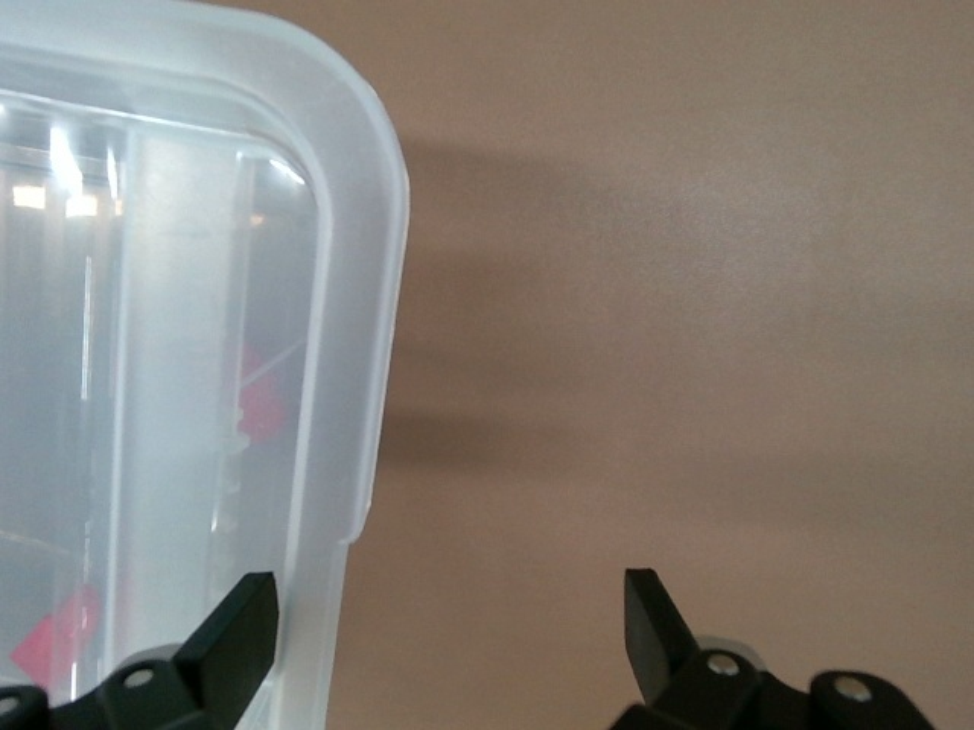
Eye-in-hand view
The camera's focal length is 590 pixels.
To get my fingers lined up with the box at x=355, y=291, which way and how far do I move sideways (centimetres)? Just the number. Count right as positive. -> -2.1
